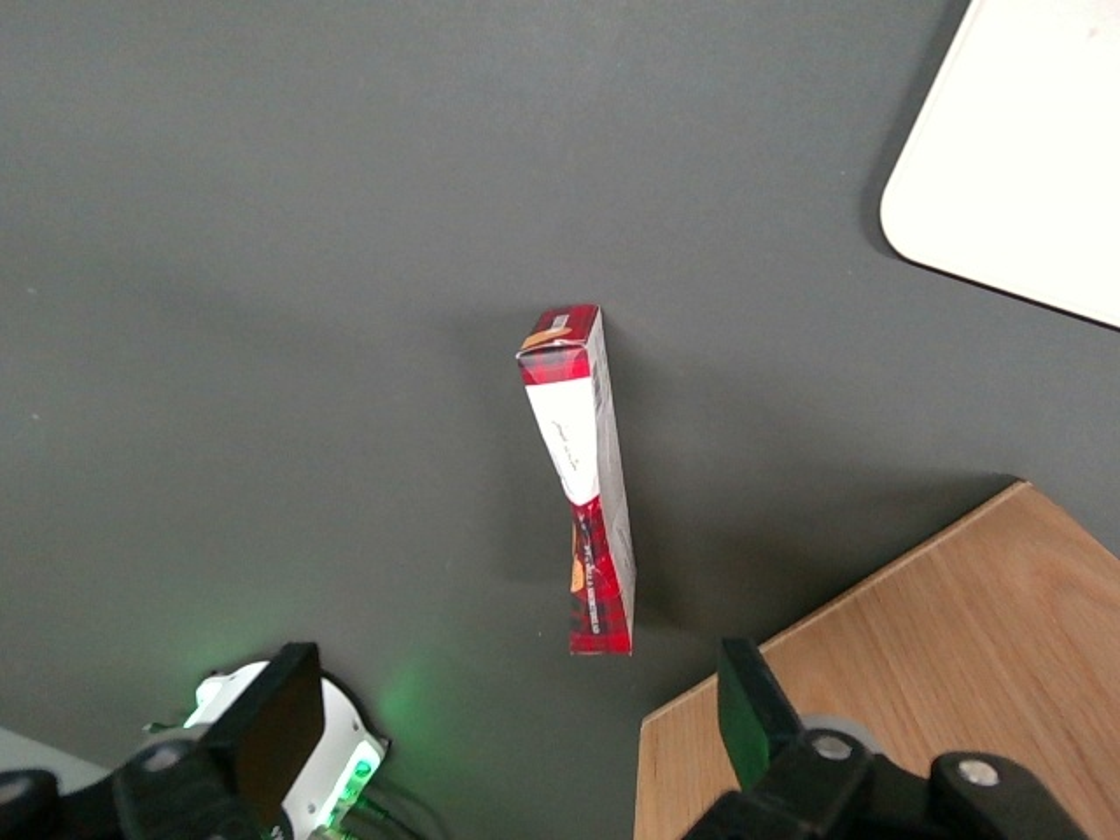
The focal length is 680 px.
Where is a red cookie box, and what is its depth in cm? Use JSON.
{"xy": [585, 475], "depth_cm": 39.0}
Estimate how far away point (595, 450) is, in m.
0.393
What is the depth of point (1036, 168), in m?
0.387
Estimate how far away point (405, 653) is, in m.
0.607
